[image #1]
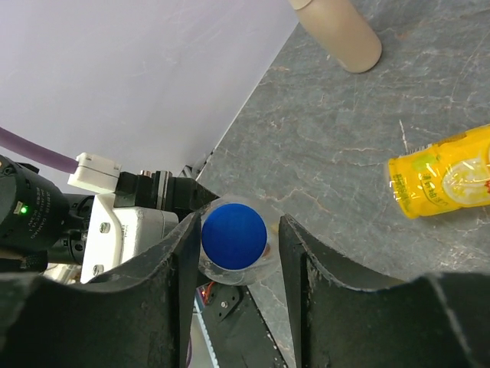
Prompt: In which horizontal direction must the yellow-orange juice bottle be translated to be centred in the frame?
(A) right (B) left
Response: (B)

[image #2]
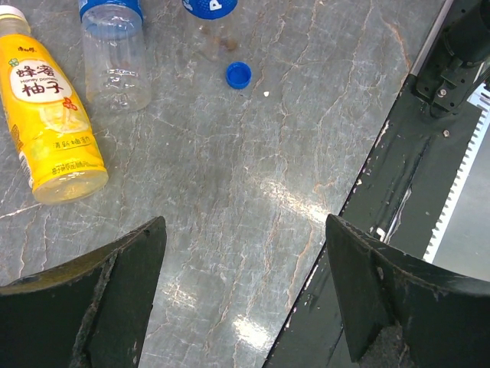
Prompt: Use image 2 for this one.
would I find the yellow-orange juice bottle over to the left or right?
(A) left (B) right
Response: (A)

